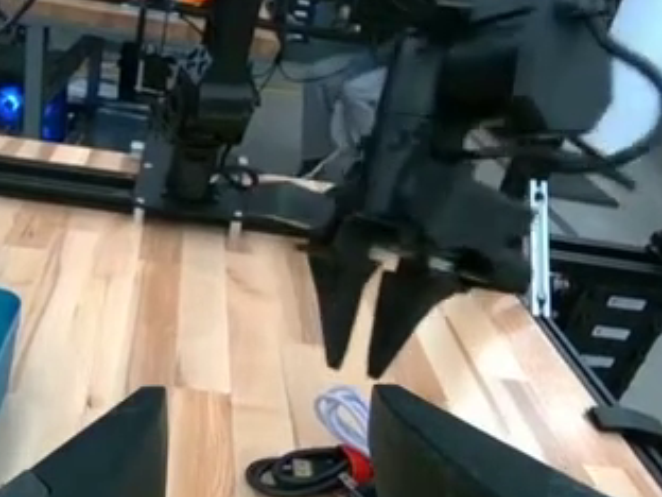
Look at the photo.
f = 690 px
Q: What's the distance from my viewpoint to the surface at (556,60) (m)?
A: From where the picture was taken, the surface at (556,60) is about 0.364 metres away.
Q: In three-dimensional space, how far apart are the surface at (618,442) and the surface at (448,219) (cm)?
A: The estimated distance from the surface at (448,219) to the surface at (618,442) is 30.8 centimetres.
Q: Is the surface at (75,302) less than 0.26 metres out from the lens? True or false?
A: False.
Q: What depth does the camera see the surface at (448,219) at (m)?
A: The estimated depth of the surface at (448,219) from the camera is 0.389 metres.
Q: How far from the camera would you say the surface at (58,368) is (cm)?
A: From where the picture was taken, the surface at (58,368) is about 48.7 centimetres away.
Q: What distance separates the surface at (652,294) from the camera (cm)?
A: The depth of the surface at (652,294) is 90.8 centimetres.
